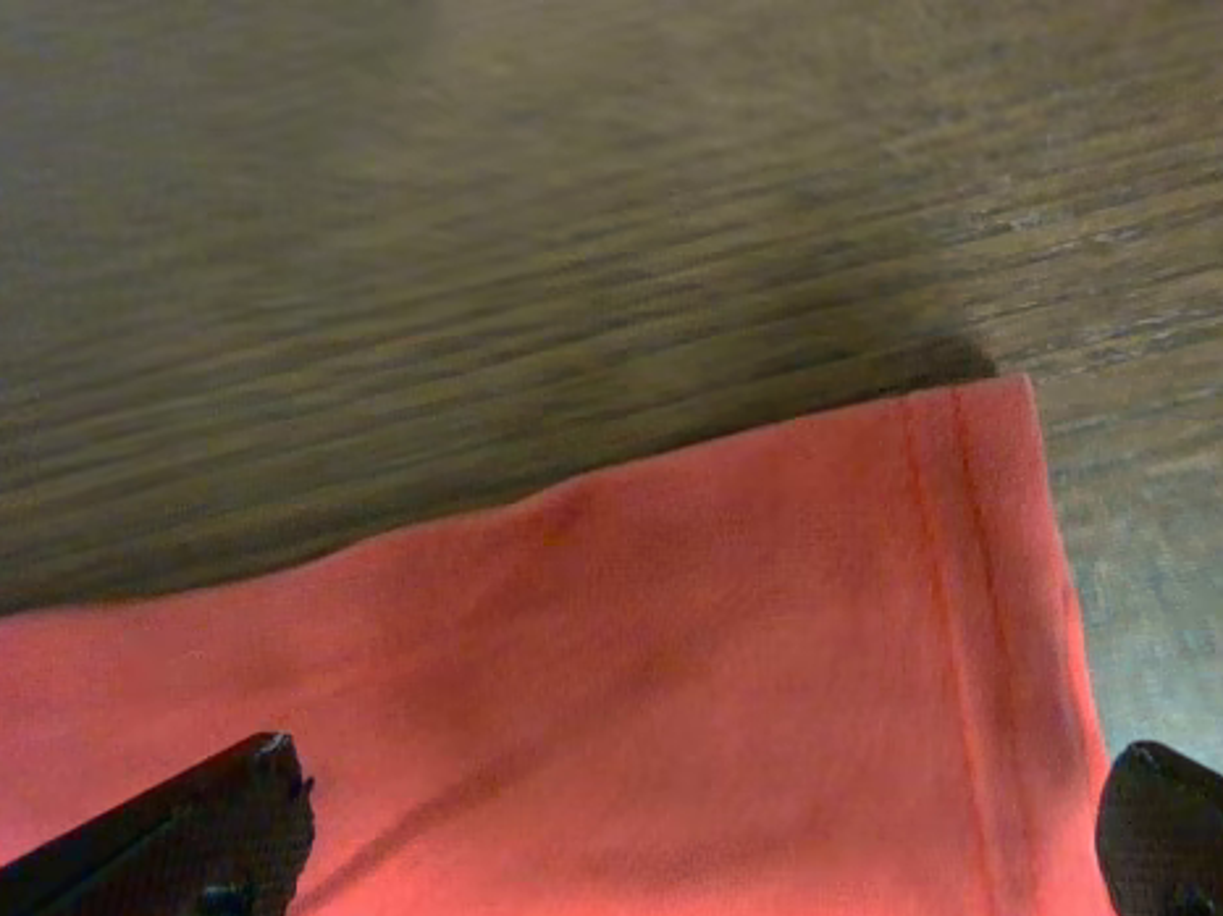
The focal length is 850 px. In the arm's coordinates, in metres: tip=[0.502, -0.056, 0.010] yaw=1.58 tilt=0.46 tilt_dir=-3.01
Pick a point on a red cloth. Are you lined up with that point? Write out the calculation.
Red cloth: pixel (678, 699)
Where the gripper would land: (713, 723)
Error right in the image ≈ -0.005 m
Error up in the image ≈ 0.003 m
Image right, in the arm's axes = (cos(yaw), sin(yaw)) = (cos(1.58), sin(1.58)) = (-0.009, 1.000)
Image up, in the arm's axes = (-sin(yaw), cos(yaw)) = (-1.000, -0.009)
Move = error right × image right + error up × image up = -0.005 × (-0.009, 1.000) + 0.003 × (-1.000, -0.009) = (-0.003, -0.005) m
Target = tip + move = (0.502, -0.056) + (-0.003, -0.005) = (0.499, -0.061) m
Length of the move = √((-0.003)² + (-0.005)²) = 0.006 m
Lined up (within 0.02 m)? 0.006 < 0.02, so yes
